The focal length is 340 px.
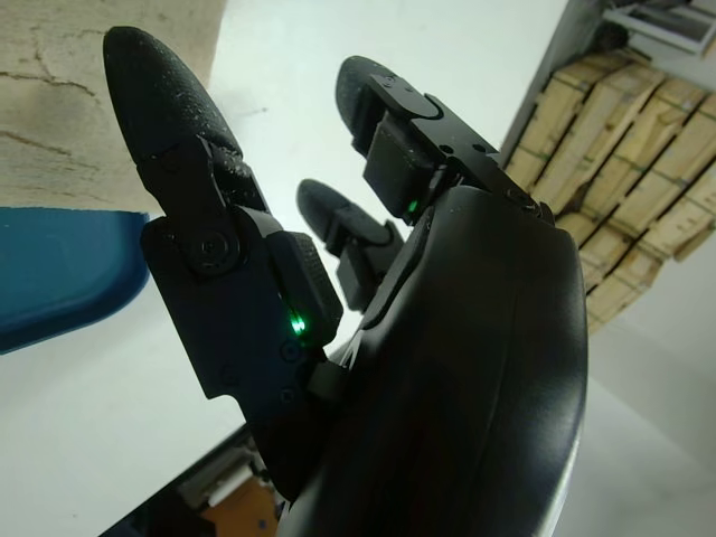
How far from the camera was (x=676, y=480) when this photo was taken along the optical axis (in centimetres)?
321.8

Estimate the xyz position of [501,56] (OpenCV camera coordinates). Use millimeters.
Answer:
(154, -204, 330)

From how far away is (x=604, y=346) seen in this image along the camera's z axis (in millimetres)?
3489

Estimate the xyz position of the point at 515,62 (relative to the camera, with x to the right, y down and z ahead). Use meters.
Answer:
(0.180, -0.214, 0.356)

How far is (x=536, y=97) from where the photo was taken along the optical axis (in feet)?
7.91

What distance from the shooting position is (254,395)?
6.9 centimetres

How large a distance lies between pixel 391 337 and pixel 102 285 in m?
0.19

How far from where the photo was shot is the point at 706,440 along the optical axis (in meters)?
3.08

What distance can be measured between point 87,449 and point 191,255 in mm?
304

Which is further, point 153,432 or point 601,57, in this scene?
point 601,57

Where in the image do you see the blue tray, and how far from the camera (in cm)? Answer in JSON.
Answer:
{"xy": [57, 275], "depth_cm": 16.6}

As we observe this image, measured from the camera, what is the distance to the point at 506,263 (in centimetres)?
6.8

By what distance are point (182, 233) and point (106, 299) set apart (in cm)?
15.7

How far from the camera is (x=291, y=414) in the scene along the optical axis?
0.07 meters

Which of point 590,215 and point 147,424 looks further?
point 590,215

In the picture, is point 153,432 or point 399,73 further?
point 153,432

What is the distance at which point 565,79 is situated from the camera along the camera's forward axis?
2.30 meters

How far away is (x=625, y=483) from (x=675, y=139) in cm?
350.6
